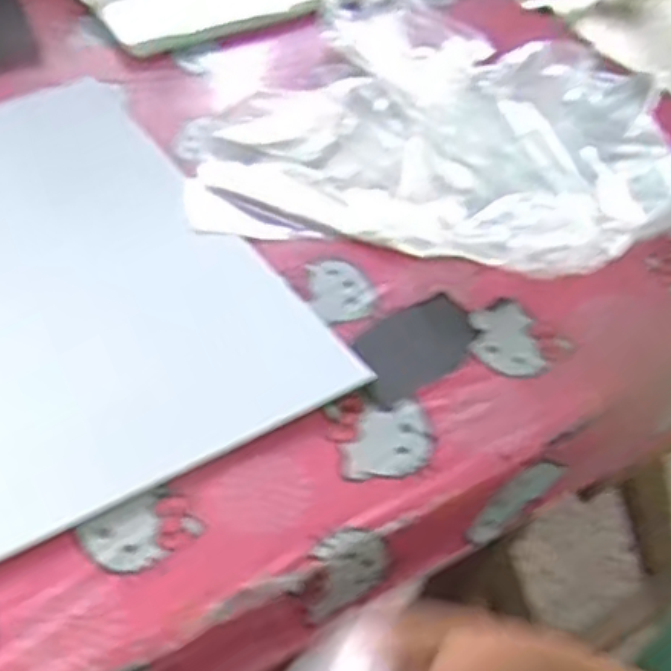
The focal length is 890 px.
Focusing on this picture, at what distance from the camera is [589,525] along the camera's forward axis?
1502mm

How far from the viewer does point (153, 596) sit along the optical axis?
1.738ft

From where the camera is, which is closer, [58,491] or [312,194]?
[58,491]

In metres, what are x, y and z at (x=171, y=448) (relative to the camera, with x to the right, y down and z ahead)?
(-0.133, 0.092, 0.717)

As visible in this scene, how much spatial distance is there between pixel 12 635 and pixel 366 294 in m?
0.374

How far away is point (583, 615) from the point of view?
147.1cm

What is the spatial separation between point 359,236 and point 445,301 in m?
0.114

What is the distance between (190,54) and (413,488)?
64.0cm

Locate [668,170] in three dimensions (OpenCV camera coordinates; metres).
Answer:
(0.316, -0.156, 0.878)

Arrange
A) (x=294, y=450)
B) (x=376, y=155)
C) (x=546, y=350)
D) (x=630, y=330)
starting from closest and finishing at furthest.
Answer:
(x=294, y=450) → (x=546, y=350) → (x=630, y=330) → (x=376, y=155)

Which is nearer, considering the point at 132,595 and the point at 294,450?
the point at 132,595

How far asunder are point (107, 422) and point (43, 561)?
0.627 ft

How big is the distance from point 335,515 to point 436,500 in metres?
0.066

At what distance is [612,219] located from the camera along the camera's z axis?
2.513 ft

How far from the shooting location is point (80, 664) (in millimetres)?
498

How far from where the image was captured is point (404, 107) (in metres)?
0.889

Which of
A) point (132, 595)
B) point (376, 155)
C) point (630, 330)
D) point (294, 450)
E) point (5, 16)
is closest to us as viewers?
point (132, 595)

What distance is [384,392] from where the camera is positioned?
66.1 cm

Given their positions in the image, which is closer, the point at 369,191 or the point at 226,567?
the point at 226,567

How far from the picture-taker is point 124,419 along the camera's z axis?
719mm

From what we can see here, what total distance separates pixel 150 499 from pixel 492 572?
68.1cm

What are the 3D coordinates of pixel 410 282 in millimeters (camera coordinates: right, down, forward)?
(61, -43, 739)

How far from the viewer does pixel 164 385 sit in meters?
0.719
